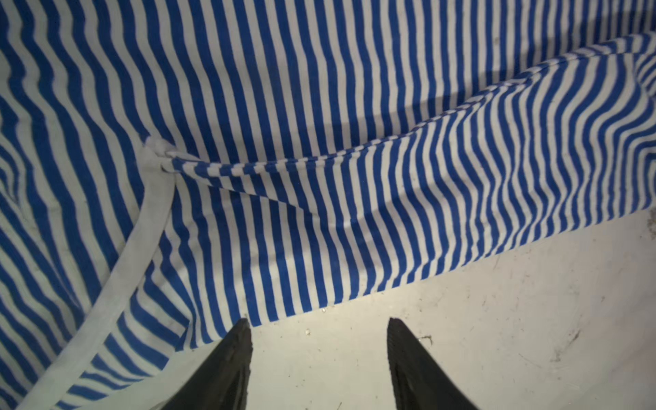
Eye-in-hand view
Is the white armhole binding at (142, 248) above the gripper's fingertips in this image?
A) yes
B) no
A
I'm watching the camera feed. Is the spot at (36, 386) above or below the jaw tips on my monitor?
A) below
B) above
A
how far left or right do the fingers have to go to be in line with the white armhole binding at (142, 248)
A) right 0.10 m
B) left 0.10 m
B
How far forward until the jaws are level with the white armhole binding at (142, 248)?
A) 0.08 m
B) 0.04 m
B
